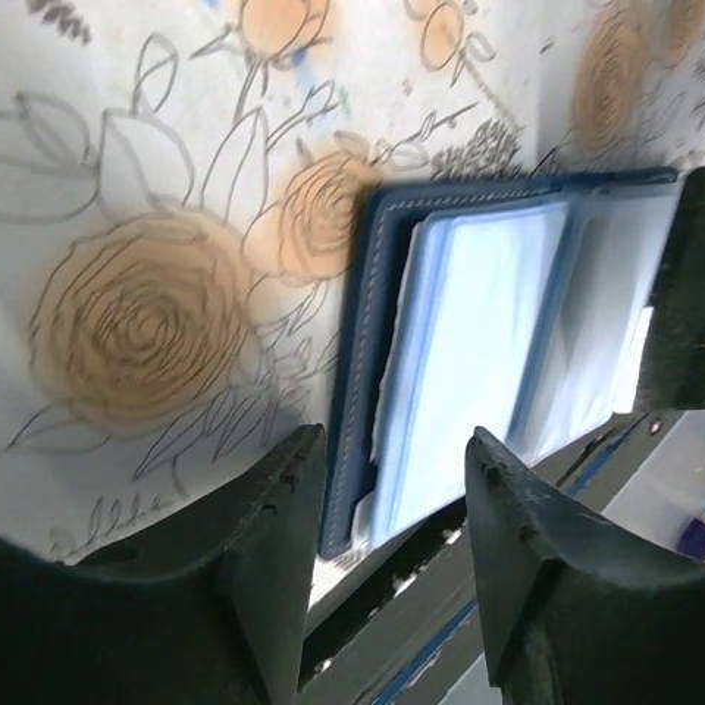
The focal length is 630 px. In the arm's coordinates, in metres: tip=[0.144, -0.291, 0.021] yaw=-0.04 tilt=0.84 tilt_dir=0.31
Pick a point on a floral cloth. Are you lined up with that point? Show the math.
Floral cloth: pixel (77, 172)
Spot straight below the gripper: (357, 417)
Gap right in the picture ≈ -0.047 m
Gap up in the picture ≈ 0.072 m
Picture right, in the arm's axes = (cos(yaw), sin(yaw)) = (cos(-0.04), sin(-0.04)) = (0.999, -0.040)
Picture up, in the arm's axes = (-sin(yaw), cos(yaw)) = (0.040, 0.999)
Move = gap right × picture right + gap up × picture up = -0.047 × (0.999, -0.040) + 0.072 × (0.040, 0.999) = (-0.044, 0.074) m
Target = tip + move = (0.144, -0.291) + (-0.044, 0.074) = (0.100, -0.217) m
Length of the move = √((-0.044)² + 0.074²) = 0.086 m
Lined up (within 0.02 m)? 0.086 ≥ 0.02, so no
